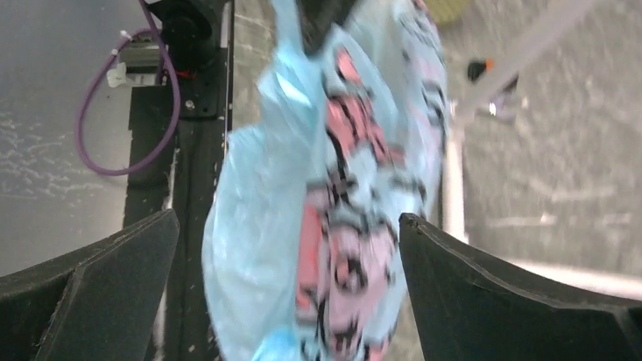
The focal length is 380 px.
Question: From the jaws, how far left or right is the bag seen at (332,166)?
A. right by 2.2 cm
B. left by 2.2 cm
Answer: A

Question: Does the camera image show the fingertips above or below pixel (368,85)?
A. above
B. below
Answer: B

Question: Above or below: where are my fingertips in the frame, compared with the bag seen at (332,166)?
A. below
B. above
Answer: A

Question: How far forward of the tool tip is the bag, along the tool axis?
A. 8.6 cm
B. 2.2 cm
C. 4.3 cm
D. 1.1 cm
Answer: C

